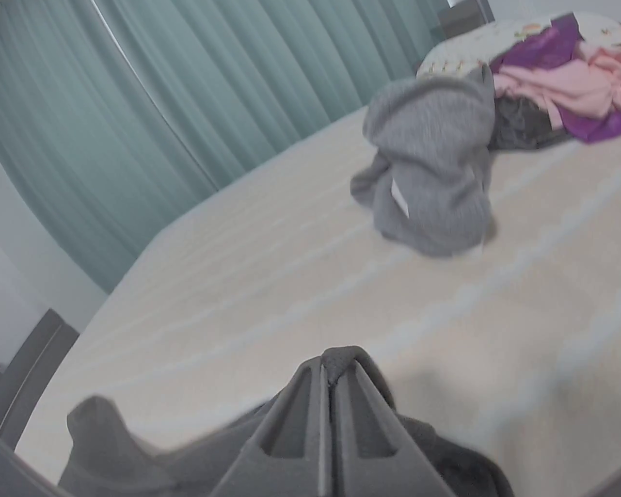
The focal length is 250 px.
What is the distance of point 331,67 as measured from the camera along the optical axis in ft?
3.704

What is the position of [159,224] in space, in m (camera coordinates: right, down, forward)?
(-1.085, -0.161, 1.652)

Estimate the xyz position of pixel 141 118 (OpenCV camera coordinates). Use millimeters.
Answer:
(-1017, -756, 1220)

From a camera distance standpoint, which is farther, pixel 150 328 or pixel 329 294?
pixel 150 328

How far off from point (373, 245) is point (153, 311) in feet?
1.443

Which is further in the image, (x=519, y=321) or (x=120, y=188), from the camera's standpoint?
(x=120, y=188)

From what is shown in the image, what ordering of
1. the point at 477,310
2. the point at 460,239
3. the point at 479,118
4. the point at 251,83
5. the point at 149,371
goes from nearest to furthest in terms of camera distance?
the point at 477,310
the point at 460,239
the point at 479,118
the point at 149,371
the point at 251,83

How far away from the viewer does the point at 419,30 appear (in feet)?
3.339

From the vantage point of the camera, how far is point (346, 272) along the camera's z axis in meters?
0.249

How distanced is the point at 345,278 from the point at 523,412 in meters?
0.179

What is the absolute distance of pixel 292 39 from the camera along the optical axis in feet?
3.401

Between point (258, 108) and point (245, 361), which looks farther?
point (258, 108)

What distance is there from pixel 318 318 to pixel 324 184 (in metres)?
0.298

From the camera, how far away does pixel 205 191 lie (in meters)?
1.517

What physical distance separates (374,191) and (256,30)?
1291 mm

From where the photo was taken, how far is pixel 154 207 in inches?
62.12

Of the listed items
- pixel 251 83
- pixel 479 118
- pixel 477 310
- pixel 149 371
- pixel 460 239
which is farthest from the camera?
pixel 251 83

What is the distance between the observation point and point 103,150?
131.3 cm

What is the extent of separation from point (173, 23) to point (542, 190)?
1657 millimetres

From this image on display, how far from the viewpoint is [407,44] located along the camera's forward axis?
42.04 inches

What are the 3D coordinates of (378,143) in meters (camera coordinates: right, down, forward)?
(0.071, -0.110, 0.244)

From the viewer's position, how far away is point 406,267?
21.0 cm

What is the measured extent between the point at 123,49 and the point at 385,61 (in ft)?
4.877
